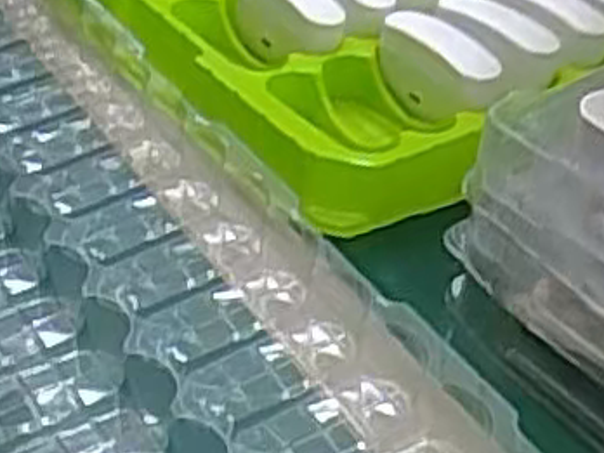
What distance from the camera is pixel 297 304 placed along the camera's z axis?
0.422 meters

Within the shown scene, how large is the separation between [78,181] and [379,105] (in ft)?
0.487

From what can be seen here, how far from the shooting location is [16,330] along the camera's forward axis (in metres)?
0.405

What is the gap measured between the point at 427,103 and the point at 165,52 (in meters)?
0.117

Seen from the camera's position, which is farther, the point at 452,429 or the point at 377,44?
the point at 377,44

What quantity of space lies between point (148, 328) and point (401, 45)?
7.62 inches

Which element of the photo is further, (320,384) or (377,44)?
(377,44)

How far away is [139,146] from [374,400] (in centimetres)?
15.9

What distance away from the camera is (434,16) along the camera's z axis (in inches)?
21.09

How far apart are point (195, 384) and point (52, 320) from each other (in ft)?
0.198

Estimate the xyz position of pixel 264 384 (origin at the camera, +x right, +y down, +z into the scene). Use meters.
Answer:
(-0.013, 0.053, 0.388)

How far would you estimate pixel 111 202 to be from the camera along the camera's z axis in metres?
0.456

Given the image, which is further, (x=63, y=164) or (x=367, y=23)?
(x=367, y=23)

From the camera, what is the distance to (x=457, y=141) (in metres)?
0.475

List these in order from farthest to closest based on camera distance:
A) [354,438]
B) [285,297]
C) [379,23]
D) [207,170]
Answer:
[379,23]
[207,170]
[285,297]
[354,438]

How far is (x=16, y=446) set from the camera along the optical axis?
363mm

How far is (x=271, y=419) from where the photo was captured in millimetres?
380

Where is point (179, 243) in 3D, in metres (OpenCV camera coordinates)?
(-0.047, 0.007, 0.443)

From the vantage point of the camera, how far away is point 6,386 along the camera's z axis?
1.270ft

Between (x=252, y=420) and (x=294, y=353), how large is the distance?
3.2 centimetres

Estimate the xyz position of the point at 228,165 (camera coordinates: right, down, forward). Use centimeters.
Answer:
(-2.9, -2.4, 45.9)

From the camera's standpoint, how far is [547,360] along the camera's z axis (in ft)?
1.356

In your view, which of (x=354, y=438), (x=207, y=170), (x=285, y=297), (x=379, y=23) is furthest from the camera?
(x=379, y=23)
